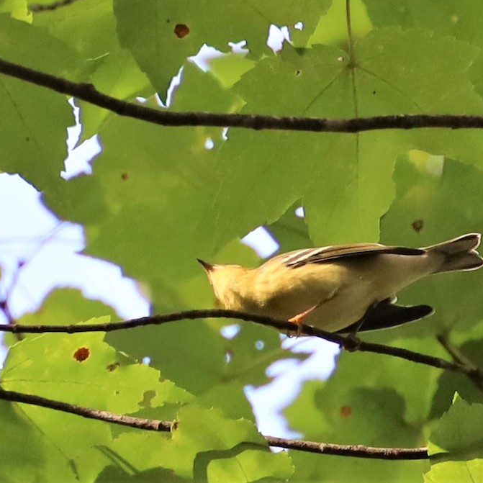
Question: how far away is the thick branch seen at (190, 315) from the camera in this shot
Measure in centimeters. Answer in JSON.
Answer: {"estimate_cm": 39.6}

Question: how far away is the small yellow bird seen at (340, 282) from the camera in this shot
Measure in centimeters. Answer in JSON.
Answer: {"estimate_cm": 54.9}

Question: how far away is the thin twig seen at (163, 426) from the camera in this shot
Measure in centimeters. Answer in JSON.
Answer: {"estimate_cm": 41.6}

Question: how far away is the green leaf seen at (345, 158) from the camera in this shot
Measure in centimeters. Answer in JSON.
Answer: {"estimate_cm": 43.6}

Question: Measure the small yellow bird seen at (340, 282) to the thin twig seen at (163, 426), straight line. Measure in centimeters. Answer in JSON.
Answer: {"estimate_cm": 16.0}

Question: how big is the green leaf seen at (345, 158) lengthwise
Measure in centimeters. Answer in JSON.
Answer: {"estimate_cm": 10.9}

